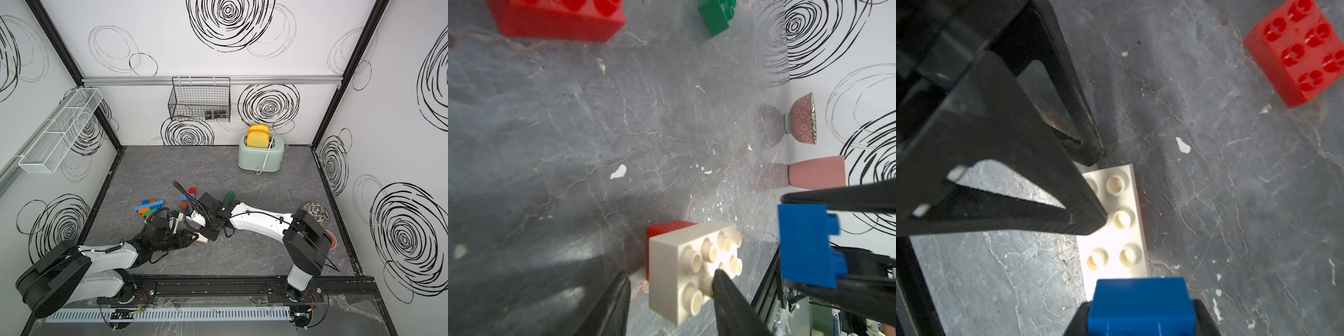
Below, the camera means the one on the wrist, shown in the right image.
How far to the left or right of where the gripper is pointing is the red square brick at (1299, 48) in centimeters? right 8.3 cm
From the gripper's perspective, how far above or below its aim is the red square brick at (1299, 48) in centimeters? up 7.8 cm
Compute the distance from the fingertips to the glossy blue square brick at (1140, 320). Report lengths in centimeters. approx. 2.0 cm
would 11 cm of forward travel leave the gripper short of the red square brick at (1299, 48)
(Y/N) N
